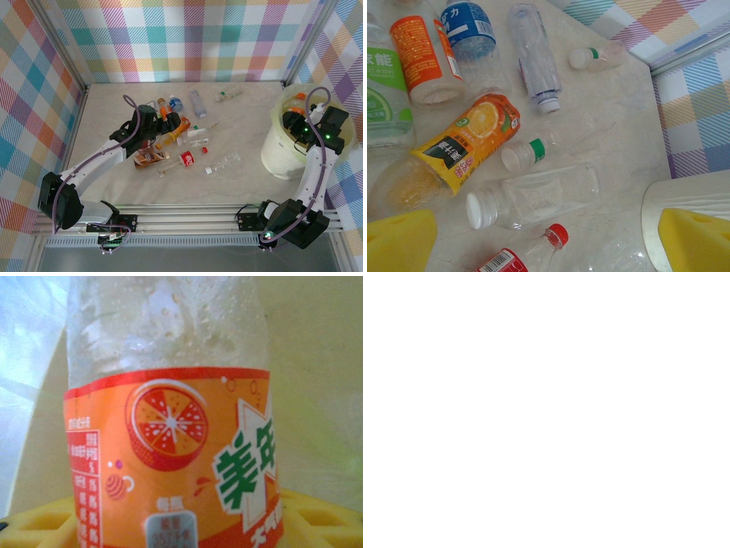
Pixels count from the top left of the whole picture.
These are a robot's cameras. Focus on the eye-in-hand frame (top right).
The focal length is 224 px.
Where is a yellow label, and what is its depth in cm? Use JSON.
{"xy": [452, 150], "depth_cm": 22.0}
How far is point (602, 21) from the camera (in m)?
0.559
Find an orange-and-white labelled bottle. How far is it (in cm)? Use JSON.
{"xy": [424, 54], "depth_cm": 22.6}
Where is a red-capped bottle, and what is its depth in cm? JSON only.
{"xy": [537, 249], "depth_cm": 31.0}
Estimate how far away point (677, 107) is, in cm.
71.3
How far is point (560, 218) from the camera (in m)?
0.354
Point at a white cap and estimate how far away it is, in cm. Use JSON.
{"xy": [479, 209], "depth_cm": 22.0}
